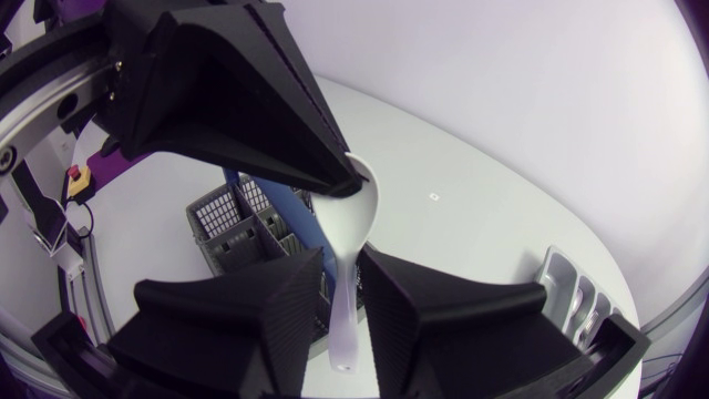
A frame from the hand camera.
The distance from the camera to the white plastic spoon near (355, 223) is 99 millimetres.
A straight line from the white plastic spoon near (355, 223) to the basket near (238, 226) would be 218 millimetres long.
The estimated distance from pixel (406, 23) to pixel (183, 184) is 693 millimetres.
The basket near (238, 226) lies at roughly 273 millimetres from the camera.
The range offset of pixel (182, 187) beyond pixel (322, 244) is 302 millimetres.
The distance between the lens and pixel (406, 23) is 580 millimetres.
